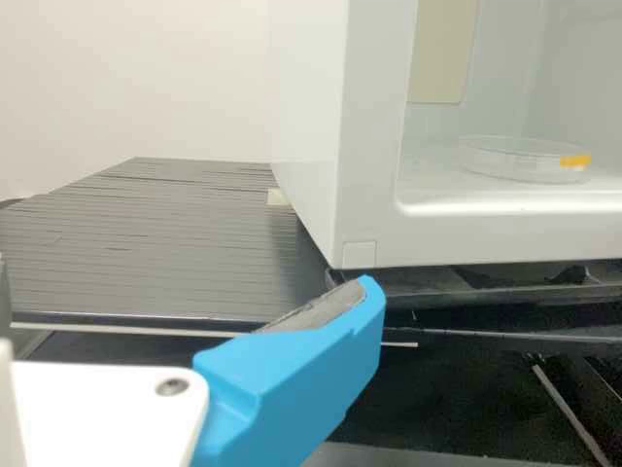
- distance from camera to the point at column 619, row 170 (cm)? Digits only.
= 39.1
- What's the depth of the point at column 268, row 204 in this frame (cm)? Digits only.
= 50.5
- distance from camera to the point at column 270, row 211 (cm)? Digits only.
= 48.1
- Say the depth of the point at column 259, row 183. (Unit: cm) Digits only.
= 59.5
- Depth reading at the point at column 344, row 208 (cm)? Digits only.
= 23.4
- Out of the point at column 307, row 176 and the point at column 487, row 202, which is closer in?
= point at column 487, row 202
